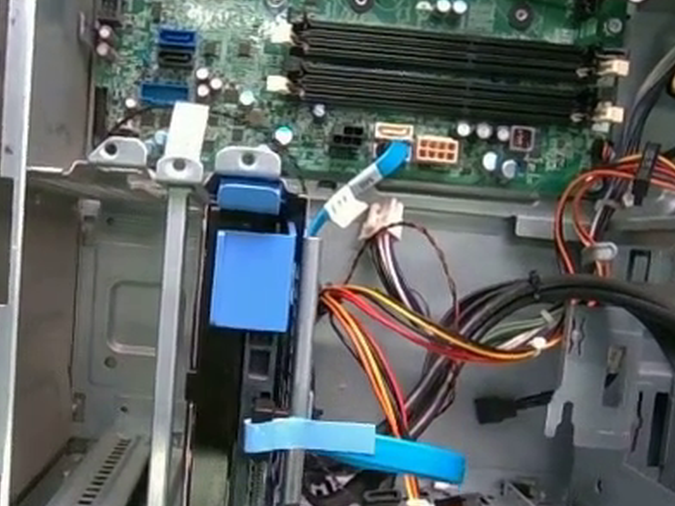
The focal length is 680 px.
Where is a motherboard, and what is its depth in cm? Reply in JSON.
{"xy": [343, 14], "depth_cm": 31.5}
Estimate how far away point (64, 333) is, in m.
0.311
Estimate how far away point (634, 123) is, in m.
0.313
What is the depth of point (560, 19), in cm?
31.7
